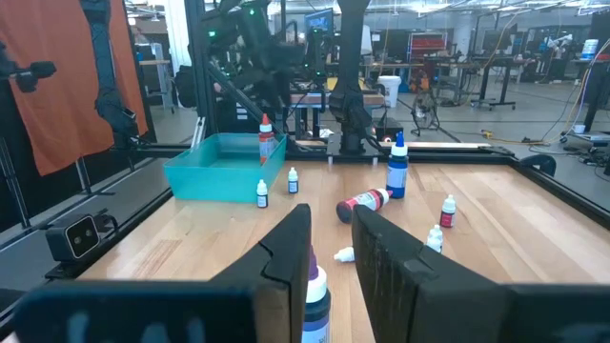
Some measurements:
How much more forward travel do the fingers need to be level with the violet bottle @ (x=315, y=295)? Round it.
Around 0.07 m
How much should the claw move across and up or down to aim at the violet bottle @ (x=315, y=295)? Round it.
0.00 m left, 0.10 m down
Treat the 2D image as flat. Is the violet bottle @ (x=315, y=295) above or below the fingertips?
Below
